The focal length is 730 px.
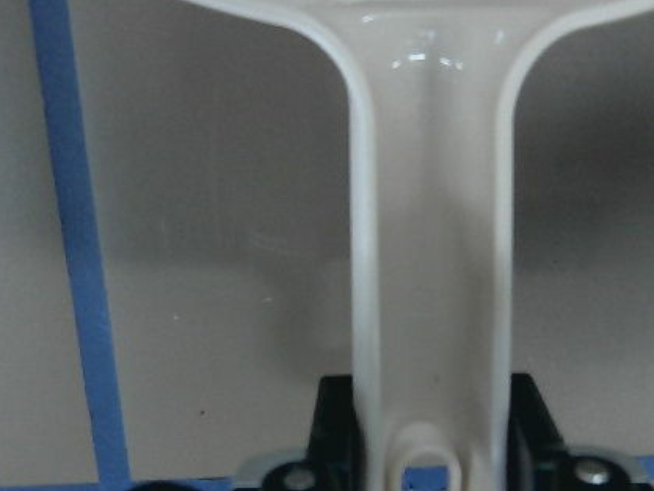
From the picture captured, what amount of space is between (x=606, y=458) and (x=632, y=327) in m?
0.12

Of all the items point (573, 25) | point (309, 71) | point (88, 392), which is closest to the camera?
point (573, 25)

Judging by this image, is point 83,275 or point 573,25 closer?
point 573,25

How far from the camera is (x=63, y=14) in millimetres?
195

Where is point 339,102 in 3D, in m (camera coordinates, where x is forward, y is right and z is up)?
(0.201, 0.004, 0.039)

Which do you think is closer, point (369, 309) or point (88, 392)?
point (369, 309)

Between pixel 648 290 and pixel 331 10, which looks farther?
pixel 648 290

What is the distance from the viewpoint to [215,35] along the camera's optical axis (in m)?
0.20

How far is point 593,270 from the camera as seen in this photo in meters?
0.21

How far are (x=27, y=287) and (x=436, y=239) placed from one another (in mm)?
129

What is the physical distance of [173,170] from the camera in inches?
8.17

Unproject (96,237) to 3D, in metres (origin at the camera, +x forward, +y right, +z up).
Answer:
(0.214, -0.065, 0.002)

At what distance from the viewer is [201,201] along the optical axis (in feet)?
0.69

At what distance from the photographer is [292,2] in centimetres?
14.1

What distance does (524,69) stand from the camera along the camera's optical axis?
0.449ft

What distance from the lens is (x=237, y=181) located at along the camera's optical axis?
0.21m

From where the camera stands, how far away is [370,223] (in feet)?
0.47

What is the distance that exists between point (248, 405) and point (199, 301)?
0.04 meters

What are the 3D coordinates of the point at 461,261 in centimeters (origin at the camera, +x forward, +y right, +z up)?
(15.0, 2.8, -0.3)

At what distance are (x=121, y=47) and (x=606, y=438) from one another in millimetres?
188

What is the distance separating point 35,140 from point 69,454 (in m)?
0.10

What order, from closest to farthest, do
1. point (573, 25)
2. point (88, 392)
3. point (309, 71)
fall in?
point (573, 25), point (309, 71), point (88, 392)

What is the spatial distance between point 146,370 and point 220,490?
46mm
